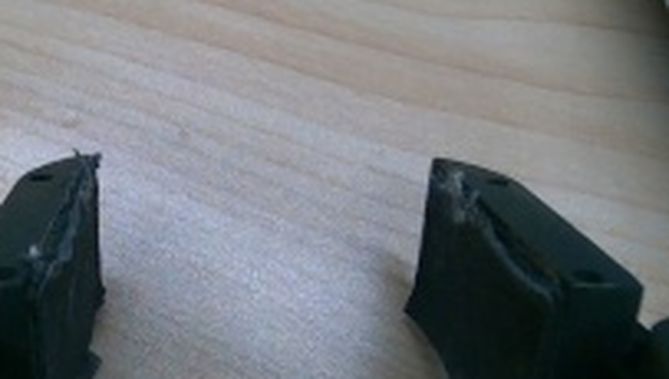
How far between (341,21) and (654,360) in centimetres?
8.9

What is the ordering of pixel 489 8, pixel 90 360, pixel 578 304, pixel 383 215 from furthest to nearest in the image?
1. pixel 489 8
2. pixel 383 215
3. pixel 90 360
4. pixel 578 304

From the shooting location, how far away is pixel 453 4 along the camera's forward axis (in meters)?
0.146

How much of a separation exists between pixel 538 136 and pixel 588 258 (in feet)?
0.202

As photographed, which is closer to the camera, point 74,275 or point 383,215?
point 74,275

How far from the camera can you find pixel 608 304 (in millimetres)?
71

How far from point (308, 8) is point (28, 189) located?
7.5 centimetres

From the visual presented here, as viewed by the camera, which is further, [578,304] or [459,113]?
[459,113]

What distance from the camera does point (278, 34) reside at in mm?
136

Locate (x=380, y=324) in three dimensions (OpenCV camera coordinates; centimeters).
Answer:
(0.6, 2.0, 11.1)

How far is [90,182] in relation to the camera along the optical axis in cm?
8.9

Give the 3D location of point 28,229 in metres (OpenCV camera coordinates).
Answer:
(-0.032, 0.004, 0.072)

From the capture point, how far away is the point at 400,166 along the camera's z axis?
0.125m

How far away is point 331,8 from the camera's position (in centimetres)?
14.1

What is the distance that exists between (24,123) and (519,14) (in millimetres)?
96

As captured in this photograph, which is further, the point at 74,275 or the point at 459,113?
the point at 459,113

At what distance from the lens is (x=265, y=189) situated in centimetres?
11.9

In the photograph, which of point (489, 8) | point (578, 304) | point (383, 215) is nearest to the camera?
point (578, 304)

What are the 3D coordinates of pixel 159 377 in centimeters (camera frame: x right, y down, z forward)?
(-2.5, 2.7, 10.1)

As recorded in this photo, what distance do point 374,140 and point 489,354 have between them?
0.176ft

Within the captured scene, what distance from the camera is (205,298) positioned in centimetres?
10.8

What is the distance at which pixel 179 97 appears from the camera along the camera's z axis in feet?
0.411

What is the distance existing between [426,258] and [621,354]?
0.029m
